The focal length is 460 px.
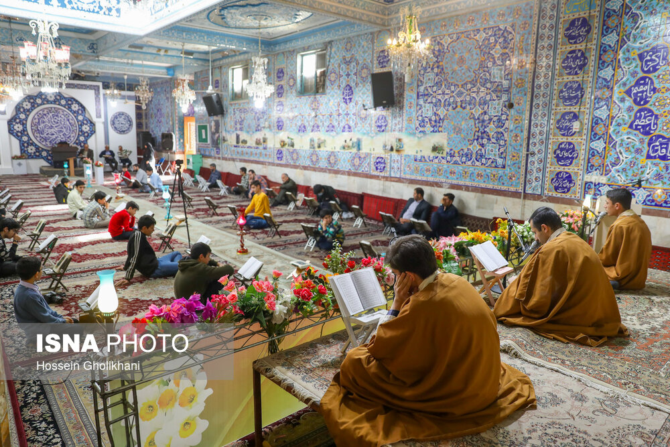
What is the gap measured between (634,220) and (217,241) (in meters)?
6.63

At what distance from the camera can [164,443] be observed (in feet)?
9.62

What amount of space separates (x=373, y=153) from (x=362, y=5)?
126 inches

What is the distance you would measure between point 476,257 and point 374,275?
5.20ft

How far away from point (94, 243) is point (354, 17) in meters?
6.66

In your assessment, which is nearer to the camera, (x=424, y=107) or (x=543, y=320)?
(x=543, y=320)

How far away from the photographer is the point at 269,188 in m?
13.7

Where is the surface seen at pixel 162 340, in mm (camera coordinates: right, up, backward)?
(-1133, -766, -2996)

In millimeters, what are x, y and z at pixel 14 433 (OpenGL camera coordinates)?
(-1899, -1246, -2701)

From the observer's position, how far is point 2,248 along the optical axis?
642cm

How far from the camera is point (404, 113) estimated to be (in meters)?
9.90

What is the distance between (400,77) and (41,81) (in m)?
7.55

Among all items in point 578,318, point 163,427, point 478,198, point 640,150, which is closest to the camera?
point 163,427

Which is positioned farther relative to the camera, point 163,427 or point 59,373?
point 59,373

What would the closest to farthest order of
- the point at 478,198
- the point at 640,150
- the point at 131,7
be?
the point at 640,150, the point at 478,198, the point at 131,7

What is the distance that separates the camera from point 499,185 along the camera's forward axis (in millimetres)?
8344

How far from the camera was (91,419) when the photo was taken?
334cm

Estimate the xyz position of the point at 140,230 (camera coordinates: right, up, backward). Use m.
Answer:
(-2.71, -0.09, -6.35)

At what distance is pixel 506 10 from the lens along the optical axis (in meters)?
7.90

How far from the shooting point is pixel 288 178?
12.8 meters

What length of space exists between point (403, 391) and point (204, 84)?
1688cm

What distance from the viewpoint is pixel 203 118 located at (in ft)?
57.6

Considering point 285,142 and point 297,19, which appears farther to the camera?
point 285,142
